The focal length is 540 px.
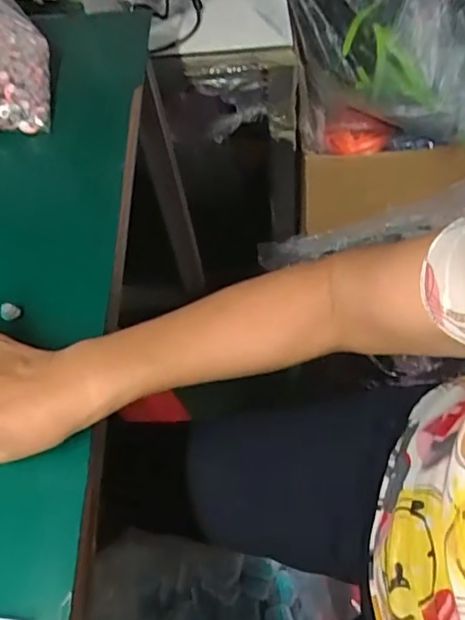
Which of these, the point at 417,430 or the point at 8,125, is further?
the point at 8,125

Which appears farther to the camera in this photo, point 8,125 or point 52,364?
point 8,125

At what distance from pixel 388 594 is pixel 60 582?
8.51 inches

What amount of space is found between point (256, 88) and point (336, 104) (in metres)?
0.181

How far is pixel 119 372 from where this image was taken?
1.160 ft

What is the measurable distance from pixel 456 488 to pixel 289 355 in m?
0.138

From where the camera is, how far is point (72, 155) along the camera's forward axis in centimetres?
60.5

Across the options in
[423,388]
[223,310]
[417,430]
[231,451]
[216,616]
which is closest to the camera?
[223,310]

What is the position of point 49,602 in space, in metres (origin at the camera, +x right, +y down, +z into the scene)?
(-0.106, 0.170, 0.328)

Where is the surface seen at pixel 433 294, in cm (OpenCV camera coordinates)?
(11.3, -0.9, 29.6)

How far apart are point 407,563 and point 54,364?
0.273 meters

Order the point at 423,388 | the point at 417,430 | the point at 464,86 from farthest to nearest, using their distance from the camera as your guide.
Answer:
the point at 464,86 > the point at 423,388 > the point at 417,430

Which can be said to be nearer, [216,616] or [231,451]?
[231,451]

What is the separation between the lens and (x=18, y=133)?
1.841 feet

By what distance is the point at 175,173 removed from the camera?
2.911ft

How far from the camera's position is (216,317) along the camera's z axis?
369 millimetres

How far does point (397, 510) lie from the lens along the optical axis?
395 mm

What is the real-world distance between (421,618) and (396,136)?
804mm

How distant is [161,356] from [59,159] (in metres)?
0.337

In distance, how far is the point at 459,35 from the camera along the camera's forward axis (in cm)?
81.6

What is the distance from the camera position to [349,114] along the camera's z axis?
921mm

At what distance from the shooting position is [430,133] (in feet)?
2.938

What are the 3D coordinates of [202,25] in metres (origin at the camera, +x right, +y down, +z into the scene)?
(-0.044, -0.428, 0.808)
